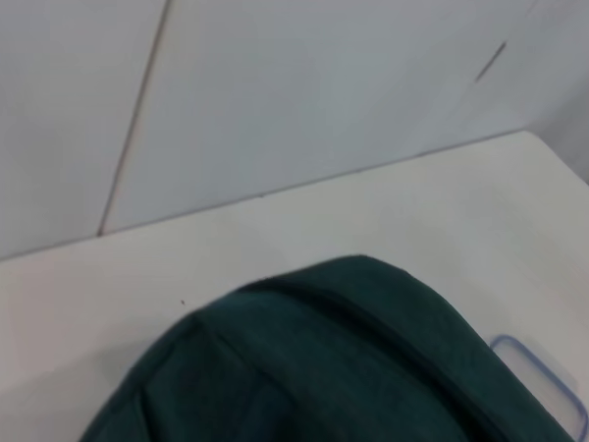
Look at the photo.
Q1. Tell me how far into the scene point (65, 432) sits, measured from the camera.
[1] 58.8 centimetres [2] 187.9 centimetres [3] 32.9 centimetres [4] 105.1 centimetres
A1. 3

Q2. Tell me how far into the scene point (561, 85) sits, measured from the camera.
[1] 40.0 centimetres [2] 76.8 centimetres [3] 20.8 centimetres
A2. 2

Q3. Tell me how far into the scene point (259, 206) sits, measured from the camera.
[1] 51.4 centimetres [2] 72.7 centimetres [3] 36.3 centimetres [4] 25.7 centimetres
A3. 1

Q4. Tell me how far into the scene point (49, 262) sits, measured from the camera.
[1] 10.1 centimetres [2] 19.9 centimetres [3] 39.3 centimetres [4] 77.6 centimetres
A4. 3

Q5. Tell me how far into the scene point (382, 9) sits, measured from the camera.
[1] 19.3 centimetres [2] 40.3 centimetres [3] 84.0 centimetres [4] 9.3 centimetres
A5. 2

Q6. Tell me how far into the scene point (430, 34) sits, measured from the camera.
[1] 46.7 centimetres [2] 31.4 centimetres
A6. 1

